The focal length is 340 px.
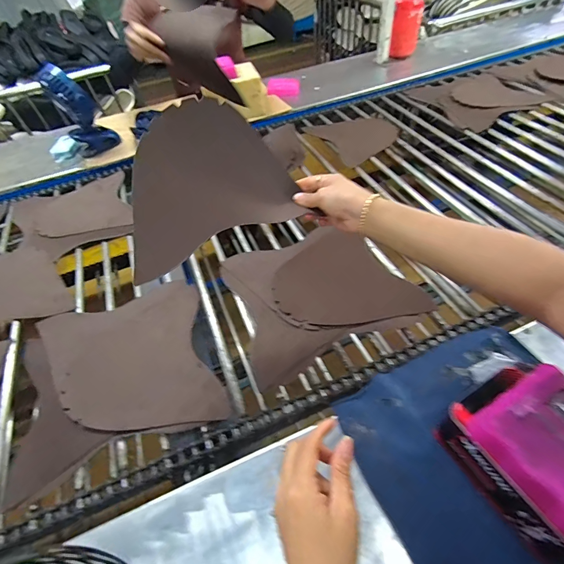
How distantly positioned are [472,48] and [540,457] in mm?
1529

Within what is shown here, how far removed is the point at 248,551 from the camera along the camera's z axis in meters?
0.374

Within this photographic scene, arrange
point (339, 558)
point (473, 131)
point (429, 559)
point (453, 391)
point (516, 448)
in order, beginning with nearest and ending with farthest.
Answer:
point (339, 558) < point (516, 448) < point (429, 559) < point (453, 391) < point (473, 131)

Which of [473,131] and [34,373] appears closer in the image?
[34,373]

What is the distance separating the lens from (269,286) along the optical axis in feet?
2.046

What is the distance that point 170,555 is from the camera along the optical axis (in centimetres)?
37.7

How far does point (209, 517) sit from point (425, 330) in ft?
1.317

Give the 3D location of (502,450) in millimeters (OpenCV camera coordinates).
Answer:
(200, 152, 307)

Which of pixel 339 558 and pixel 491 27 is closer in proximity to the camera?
pixel 339 558

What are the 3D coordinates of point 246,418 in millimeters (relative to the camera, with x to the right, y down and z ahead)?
(-50, 195, 483)

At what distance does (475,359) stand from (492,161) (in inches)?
22.71

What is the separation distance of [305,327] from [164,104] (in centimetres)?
94.1

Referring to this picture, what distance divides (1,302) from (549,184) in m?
1.175

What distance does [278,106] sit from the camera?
1068 mm

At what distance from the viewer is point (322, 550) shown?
25.0 centimetres

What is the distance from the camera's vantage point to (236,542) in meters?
0.380

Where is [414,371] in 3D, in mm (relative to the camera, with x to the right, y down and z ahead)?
(185, 126, 474)

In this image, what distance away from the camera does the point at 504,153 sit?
841mm

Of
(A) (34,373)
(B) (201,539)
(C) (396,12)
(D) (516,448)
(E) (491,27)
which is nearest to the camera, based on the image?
(D) (516,448)

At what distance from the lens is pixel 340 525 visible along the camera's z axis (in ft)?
0.850

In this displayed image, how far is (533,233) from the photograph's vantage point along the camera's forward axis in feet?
2.194

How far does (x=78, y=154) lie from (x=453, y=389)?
1109mm

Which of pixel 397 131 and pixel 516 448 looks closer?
pixel 516 448
